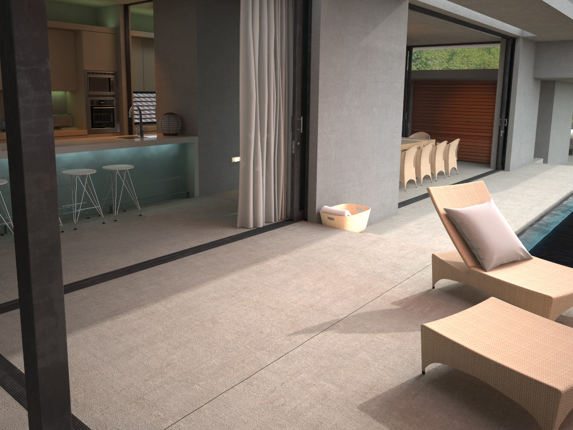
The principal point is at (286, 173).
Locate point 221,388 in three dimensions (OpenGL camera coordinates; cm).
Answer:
(-35, -116, -265)

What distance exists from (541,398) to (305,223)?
394 centimetres

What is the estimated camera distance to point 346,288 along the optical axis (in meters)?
4.04

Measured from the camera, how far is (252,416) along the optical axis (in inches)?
95.7

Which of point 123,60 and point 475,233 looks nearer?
point 475,233

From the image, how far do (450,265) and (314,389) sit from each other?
1733 millimetres

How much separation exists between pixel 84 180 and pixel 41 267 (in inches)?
179

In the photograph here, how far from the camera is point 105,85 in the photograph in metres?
8.24

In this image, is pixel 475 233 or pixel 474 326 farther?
pixel 475 233

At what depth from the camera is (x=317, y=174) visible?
235 inches

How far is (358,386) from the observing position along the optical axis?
2698 mm

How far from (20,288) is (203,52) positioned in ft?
18.6

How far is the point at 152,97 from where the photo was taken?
9.87 metres

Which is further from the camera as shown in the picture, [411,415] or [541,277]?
[541,277]

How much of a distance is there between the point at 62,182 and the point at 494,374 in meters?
5.17

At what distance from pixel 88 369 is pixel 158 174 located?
436cm

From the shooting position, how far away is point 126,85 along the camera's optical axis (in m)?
8.39

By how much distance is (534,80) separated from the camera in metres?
13.3

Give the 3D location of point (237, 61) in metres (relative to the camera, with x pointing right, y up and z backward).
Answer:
(-0.76, 1.74, -7.69)

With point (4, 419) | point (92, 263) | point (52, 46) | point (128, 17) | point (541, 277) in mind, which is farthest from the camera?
point (128, 17)

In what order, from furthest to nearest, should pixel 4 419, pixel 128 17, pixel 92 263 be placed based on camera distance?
pixel 128 17, pixel 92 263, pixel 4 419

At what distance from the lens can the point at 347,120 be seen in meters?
6.35

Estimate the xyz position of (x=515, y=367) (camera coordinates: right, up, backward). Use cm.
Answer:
(110, -93, -238)
